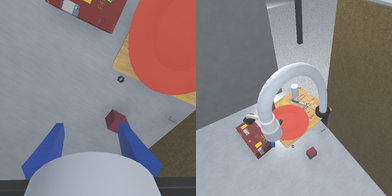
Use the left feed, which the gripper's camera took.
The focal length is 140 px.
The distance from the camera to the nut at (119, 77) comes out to 298 mm.
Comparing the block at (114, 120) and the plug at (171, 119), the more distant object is the plug.
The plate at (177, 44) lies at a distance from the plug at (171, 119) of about 184 mm.
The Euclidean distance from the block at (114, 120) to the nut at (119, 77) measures 94 mm.
